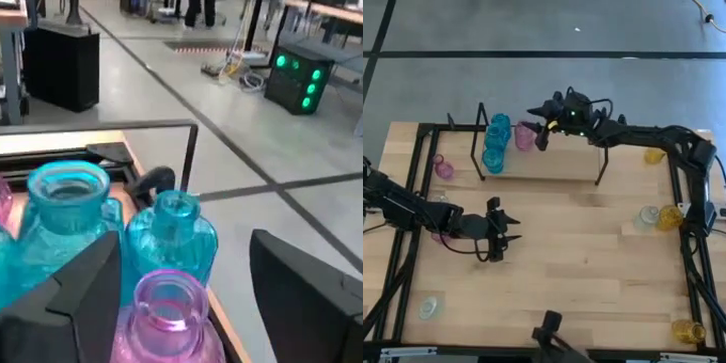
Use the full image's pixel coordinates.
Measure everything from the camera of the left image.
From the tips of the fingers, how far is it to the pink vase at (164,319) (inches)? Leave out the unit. 2.4
